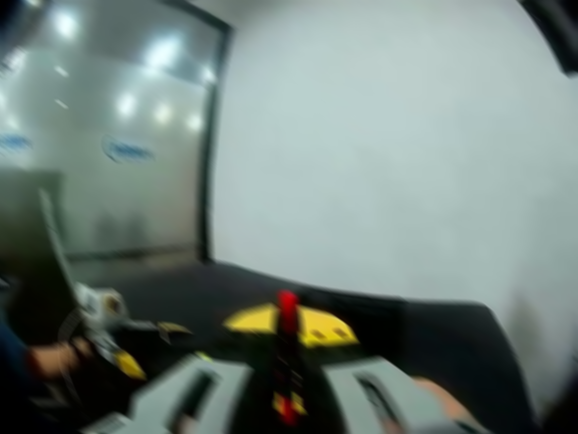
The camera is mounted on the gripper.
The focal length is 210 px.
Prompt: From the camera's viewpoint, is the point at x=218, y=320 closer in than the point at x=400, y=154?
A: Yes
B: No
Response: A

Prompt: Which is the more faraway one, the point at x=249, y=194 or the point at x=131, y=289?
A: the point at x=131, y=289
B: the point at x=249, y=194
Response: B

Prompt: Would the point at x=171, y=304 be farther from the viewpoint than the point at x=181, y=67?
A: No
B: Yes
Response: A

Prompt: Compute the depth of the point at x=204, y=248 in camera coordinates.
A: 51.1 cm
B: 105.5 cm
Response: B

